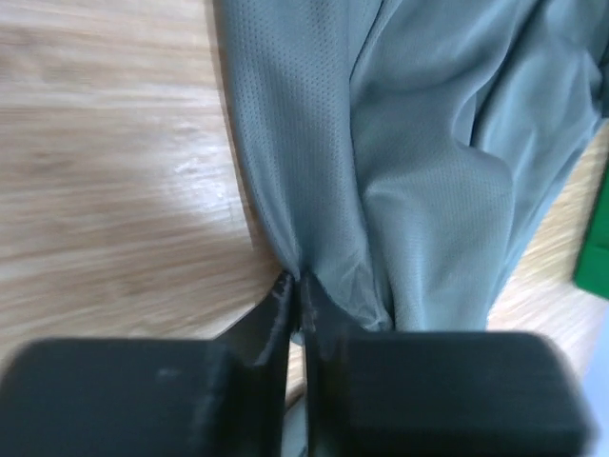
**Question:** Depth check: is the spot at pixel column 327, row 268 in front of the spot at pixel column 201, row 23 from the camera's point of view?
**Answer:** no

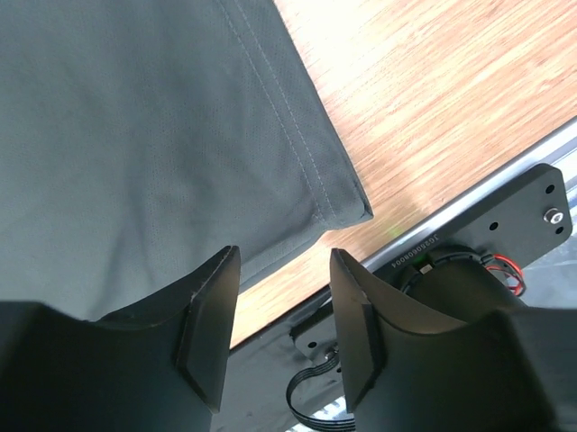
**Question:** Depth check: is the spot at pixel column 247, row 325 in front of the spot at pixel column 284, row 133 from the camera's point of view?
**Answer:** no

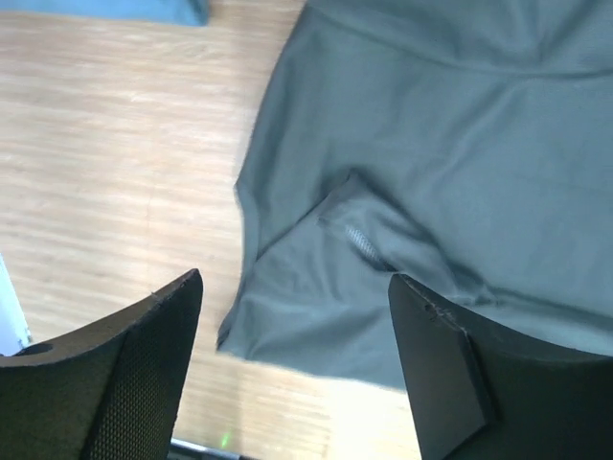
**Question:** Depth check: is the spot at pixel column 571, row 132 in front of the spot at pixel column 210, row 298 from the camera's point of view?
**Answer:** yes

